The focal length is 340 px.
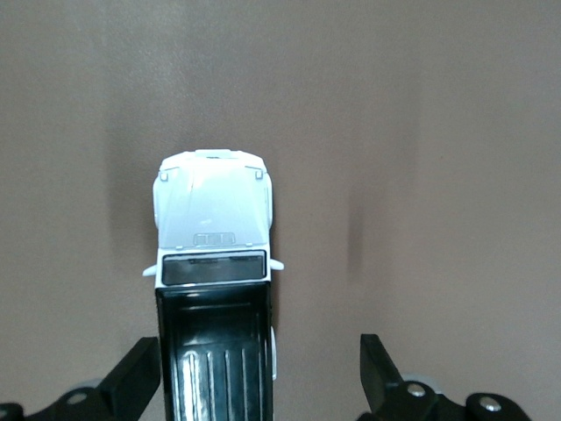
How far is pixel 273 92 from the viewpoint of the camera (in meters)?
0.168

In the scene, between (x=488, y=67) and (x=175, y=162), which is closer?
(x=175, y=162)

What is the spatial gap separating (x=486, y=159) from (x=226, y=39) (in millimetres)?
155

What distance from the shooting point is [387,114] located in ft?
0.587

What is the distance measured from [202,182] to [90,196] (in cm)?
6.4

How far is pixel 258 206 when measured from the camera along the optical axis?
14.5cm

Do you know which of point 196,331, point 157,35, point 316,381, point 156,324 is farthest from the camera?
point 316,381

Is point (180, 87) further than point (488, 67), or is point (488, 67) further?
point (488, 67)

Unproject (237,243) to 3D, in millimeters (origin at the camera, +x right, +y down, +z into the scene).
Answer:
(-19, 12, 140)

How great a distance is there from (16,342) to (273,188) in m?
0.148

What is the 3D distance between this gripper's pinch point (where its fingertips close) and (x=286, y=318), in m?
0.026

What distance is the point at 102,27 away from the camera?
15.2 centimetres

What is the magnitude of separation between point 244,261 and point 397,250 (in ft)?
0.320

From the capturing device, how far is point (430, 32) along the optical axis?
0.176 meters

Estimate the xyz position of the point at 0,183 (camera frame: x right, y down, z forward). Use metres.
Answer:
(-0.129, -0.014, 0.154)

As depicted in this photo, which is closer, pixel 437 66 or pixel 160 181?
pixel 160 181

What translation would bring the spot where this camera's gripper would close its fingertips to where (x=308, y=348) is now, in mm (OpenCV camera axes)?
(24, 14, 28)

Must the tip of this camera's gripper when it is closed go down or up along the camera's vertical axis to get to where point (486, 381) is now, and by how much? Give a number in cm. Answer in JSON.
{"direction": "down", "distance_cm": 4.5}

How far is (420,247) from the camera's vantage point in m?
0.194

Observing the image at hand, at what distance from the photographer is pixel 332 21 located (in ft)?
0.549

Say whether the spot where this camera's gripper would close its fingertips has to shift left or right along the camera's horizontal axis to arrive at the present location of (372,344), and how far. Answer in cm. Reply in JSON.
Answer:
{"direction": "right", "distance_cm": 4.6}

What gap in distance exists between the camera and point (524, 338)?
216 mm

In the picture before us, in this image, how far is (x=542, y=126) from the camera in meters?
0.195

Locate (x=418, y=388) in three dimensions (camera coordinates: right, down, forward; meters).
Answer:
(0.042, 0.053, 0.103)

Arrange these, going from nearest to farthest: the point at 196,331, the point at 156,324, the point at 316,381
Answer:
the point at 196,331 → the point at 156,324 → the point at 316,381

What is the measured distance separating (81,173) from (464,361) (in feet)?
0.793

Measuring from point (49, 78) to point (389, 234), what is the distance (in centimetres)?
18.4
